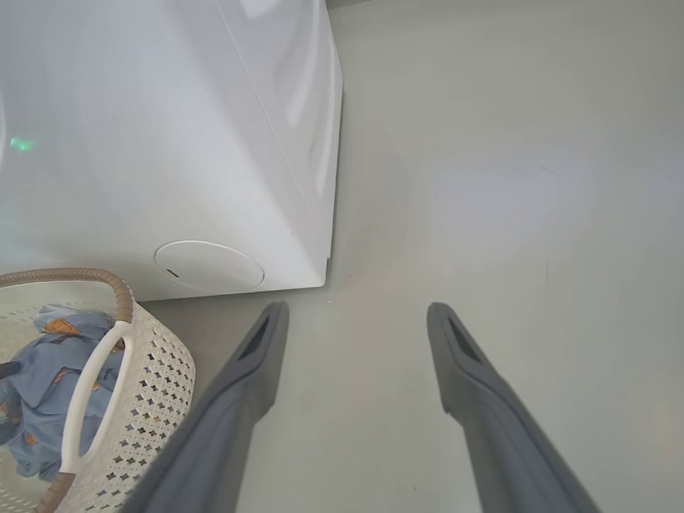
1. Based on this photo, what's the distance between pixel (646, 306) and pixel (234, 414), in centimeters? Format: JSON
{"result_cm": 39.7}
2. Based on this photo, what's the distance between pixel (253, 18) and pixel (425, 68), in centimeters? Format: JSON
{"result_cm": 42.3}
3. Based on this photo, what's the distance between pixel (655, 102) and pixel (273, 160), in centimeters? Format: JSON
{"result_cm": 51.1}
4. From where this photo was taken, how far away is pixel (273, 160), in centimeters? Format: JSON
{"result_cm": 27.2}
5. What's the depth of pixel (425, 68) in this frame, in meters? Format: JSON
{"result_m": 0.593}
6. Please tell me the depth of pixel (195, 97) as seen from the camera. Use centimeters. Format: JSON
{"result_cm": 19.1}
